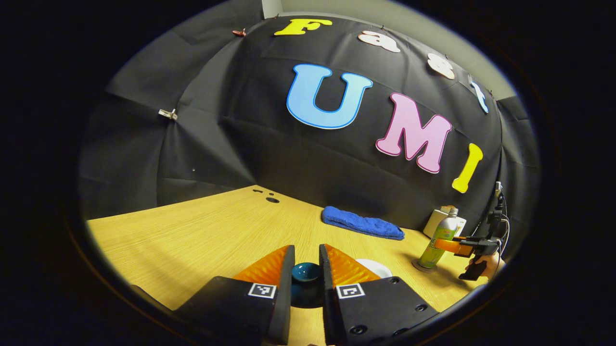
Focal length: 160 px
which one is more distant the surface at (205, 223) or the surface at (427, 237) surface at (427, 237)
What's the camera depth reading for the surface at (359, 82), in millimeters? Just the number. 580
More than 300 mm between the camera and the surface at (311, 87)? Write 1 for yes and 0 for no. 1
Quick one: depth of the surface at (320, 221), in millimeters? Just the number. 547
What's the length of the vector from the surface at (341, 275) to the surface at (371, 243), in millimeters? Just the number. 436
Estimate the distance that separates the surface at (320, 221) and the surface at (205, 223). Use millimeters. Just the number. 393
